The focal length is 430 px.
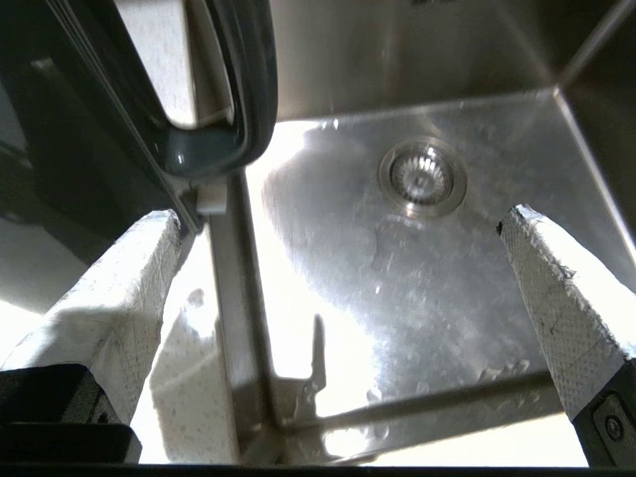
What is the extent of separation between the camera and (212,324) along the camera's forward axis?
0.862ft

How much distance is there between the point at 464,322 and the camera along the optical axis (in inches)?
19.55

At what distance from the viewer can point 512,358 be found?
0.49m

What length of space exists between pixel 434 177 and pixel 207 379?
40.9 centimetres

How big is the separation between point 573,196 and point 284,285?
1.281ft

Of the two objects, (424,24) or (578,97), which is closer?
(424,24)

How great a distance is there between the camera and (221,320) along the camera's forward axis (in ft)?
0.88

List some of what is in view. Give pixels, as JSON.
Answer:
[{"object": "electric kettle", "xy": [77, 112]}]

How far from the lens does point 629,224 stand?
54.6cm

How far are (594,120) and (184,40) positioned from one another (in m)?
0.52

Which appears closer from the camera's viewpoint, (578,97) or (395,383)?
(395,383)

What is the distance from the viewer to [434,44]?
48.5 centimetres

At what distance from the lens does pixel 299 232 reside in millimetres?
516

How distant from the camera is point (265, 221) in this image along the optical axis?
518mm

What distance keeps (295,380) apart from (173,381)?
228 millimetres

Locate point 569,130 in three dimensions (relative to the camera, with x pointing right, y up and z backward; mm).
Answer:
(343, 148, -599)

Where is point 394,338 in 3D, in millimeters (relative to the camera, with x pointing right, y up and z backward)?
(85, -112, -483)
